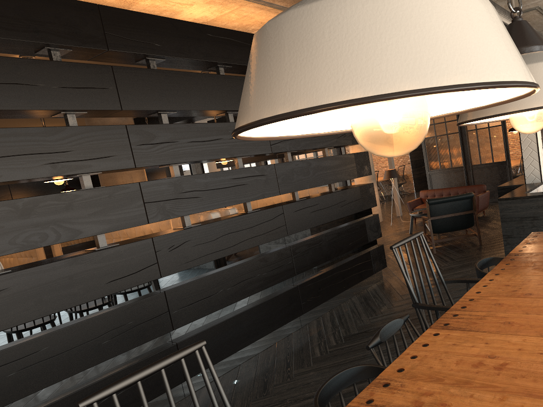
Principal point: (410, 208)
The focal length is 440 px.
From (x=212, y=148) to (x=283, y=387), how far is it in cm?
190

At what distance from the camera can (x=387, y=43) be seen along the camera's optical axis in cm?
38

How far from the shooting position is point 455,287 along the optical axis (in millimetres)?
4720

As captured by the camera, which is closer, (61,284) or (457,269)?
(61,284)

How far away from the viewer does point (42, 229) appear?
2.50m

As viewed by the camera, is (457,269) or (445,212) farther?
(445,212)

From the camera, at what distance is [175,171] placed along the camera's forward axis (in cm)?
333

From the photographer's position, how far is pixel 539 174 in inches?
232

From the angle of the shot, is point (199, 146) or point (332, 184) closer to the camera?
point (199, 146)

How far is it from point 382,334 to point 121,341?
1913 millimetres

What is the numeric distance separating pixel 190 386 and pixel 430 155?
1009cm

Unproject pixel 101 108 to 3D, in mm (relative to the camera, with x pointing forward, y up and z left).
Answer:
(2809, 631, 1975)

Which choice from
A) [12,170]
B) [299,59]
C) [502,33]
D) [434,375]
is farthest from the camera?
[12,170]

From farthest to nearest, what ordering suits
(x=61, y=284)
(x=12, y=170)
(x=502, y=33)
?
(x=61, y=284) > (x=12, y=170) > (x=502, y=33)

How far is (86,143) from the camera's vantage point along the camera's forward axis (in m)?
2.72

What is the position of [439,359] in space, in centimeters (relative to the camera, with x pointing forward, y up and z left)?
(152, -52, -10)

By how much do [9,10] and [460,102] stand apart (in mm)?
3051

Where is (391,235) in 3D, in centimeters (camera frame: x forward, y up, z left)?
(836, -51, 38)

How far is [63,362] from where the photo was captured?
100 inches

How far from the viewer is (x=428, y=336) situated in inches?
67.8

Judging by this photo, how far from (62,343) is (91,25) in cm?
196

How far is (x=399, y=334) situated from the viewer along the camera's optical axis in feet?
12.3

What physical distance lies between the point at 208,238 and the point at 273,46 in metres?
3.33
